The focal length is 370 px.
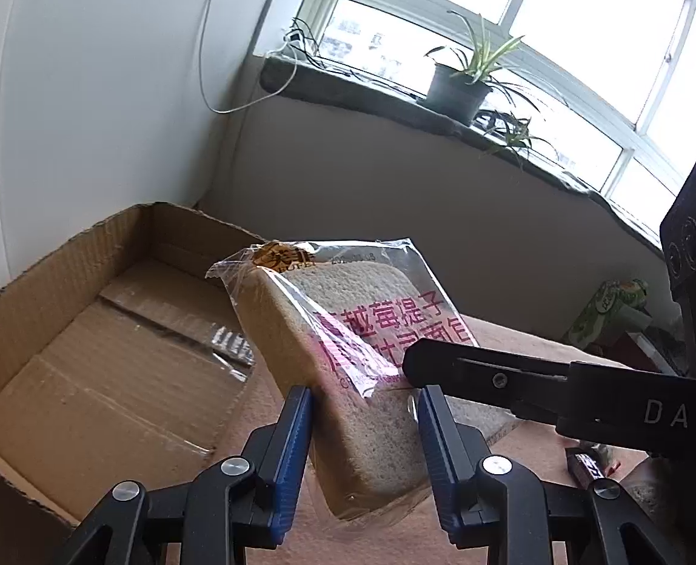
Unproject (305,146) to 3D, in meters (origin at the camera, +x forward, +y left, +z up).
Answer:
(0.755, 0.093, 0.290)

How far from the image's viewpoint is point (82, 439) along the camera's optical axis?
0.170 metres

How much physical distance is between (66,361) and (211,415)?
11.8cm

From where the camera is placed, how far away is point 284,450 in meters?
0.084

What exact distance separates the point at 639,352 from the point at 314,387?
3.410 feet

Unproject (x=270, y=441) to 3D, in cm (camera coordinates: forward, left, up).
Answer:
(8.8, 2.0, -4.0)

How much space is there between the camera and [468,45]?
1.239 meters

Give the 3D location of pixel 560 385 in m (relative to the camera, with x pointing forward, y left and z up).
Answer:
(0.082, -0.054, -0.026)

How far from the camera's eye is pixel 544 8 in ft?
3.696

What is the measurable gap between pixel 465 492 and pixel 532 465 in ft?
0.934

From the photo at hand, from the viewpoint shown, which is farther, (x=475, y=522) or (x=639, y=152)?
(x=639, y=152)

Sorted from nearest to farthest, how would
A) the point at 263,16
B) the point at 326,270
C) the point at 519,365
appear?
the point at 519,365, the point at 326,270, the point at 263,16

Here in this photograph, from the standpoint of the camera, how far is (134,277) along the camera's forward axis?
0.982 ft

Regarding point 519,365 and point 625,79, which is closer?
point 519,365

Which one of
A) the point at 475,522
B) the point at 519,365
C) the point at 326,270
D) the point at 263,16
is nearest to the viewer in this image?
the point at 475,522

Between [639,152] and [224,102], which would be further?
[639,152]

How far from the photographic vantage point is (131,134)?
35.1cm

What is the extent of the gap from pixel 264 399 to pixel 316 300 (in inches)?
5.94

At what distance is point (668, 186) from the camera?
1481mm

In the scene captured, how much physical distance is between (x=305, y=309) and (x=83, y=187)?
31.0 centimetres

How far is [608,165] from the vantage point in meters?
1.498

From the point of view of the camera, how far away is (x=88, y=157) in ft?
0.921

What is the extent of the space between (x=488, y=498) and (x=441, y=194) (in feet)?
2.630
